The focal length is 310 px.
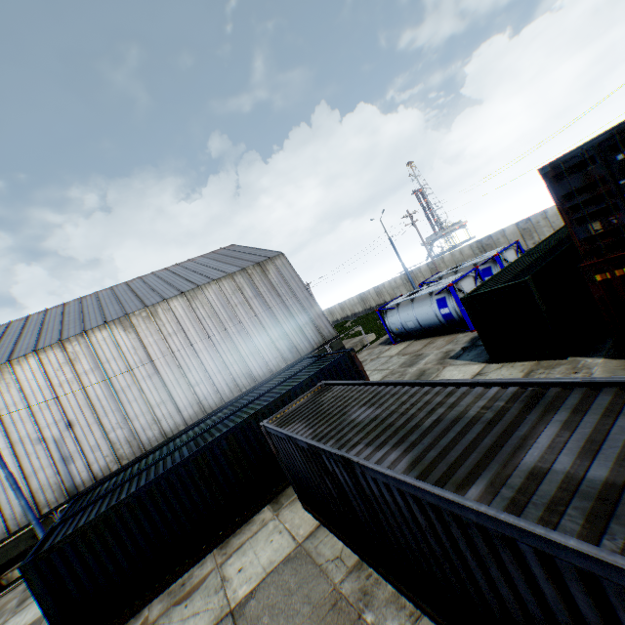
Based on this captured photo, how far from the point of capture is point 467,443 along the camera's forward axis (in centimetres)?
421

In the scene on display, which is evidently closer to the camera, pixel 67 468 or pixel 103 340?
pixel 67 468

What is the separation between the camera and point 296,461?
27.0ft

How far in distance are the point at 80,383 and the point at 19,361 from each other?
4014mm

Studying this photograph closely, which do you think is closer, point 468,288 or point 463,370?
point 463,370

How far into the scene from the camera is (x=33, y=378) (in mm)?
20422

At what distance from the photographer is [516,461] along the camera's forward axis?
11.7 ft

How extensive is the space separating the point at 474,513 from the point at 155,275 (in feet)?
119

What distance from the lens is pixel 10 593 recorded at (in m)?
15.0

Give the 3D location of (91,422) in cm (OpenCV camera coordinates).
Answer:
(-1447, 719, 2044)

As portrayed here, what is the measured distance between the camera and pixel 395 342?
23.5 meters

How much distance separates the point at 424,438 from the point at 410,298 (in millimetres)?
16514

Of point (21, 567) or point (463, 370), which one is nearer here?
point (21, 567)

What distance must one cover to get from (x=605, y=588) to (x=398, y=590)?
15.9 feet

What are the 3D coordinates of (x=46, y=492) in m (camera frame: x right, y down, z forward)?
(-15.69, 10.62, 18.42)

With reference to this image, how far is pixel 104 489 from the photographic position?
12.2 metres

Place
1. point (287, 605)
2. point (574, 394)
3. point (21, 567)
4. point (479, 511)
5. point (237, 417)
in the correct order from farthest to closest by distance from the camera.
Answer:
point (237, 417) → point (21, 567) → point (287, 605) → point (574, 394) → point (479, 511)

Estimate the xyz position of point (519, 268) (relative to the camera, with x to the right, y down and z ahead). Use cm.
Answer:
(864, -186, 1307)

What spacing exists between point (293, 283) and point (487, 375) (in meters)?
20.1

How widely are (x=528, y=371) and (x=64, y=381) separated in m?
26.2

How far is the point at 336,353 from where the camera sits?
588 inches

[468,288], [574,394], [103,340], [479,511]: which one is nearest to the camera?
[479,511]

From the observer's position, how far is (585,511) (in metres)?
2.65
